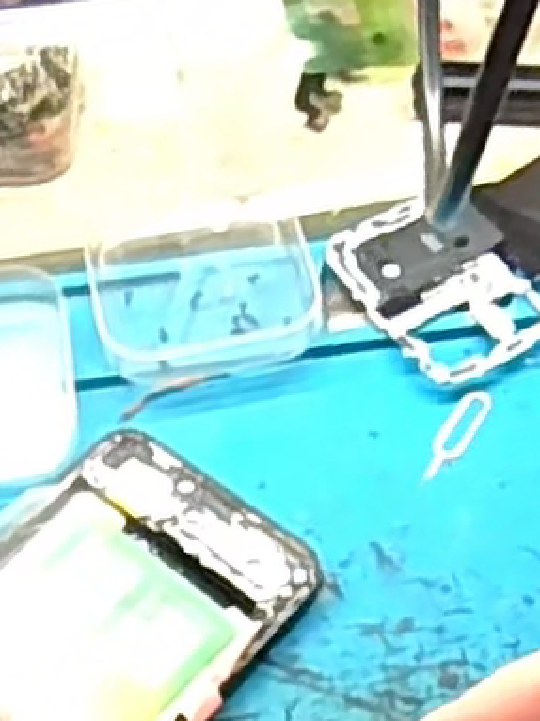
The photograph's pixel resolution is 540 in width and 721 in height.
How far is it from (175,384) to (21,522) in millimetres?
61

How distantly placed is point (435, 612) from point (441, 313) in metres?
0.093

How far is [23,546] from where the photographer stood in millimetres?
343

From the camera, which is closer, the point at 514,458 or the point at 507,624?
the point at 507,624

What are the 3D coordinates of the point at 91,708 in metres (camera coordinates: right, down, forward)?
(-0.043, 0.083, 0.315)

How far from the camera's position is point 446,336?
381 mm

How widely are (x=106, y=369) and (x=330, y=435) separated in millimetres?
65

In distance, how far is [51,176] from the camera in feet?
1.445

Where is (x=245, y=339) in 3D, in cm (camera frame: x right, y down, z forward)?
(-0.7, -0.6, 38.3)

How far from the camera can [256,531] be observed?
340 millimetres

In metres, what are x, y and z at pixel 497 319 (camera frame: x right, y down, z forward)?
(0.065, -0.012, 0.383)

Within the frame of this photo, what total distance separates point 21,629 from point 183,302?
4.35 inches

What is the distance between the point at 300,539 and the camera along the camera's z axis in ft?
1.120

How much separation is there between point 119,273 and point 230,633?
123 millimetres

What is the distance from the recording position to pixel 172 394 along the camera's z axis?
0.377 metres

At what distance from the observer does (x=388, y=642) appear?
0.328 m

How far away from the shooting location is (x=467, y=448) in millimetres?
362

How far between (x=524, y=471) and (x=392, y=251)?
81 millimetres

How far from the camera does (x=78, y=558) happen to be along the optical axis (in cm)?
34.0
